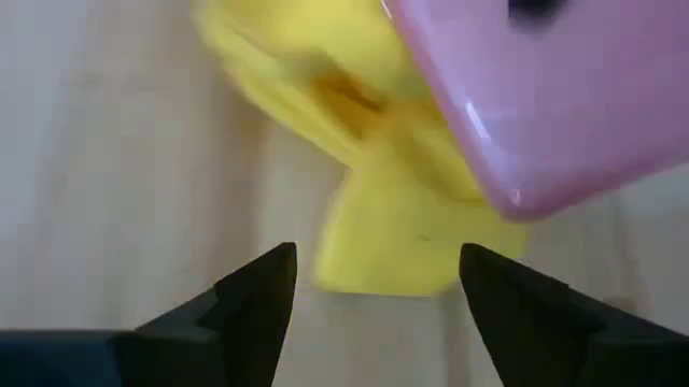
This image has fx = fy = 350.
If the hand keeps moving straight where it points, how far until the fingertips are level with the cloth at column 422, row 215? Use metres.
Approx. 0.070 meters.
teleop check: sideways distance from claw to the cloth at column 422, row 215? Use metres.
0.028 meters right, roughly.
